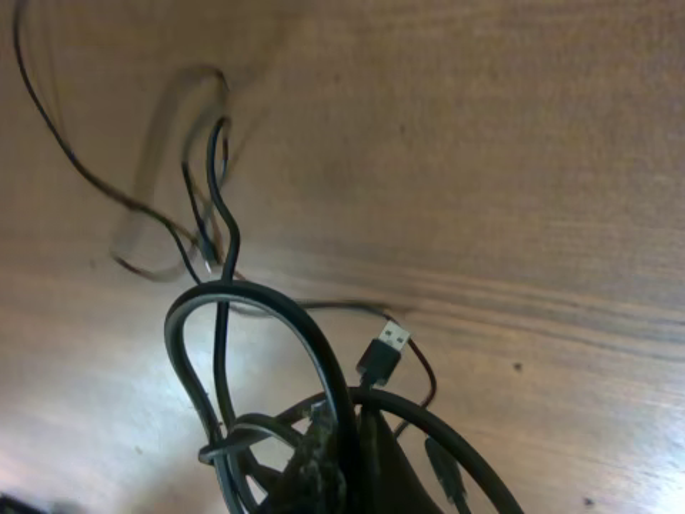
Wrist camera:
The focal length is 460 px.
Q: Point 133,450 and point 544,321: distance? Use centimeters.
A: 40.7
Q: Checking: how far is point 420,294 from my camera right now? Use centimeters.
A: 29.0
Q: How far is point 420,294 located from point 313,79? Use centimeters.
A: 15.0
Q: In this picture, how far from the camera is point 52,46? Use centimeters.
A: 38.1
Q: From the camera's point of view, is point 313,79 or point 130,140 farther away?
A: point 130,140
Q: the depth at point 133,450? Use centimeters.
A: 45.9
